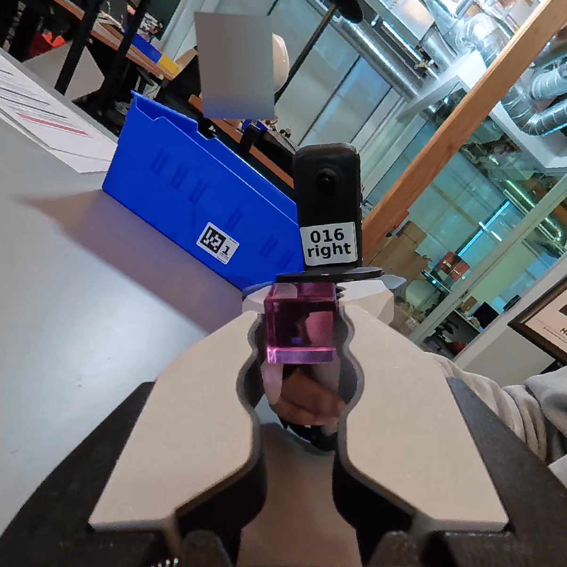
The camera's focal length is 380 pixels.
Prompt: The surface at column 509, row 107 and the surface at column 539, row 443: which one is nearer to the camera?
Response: the surface at column 539, row 443

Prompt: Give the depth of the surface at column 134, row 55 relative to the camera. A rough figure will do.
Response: about 3.3 meters

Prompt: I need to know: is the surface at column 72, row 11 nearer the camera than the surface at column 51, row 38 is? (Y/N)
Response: Y

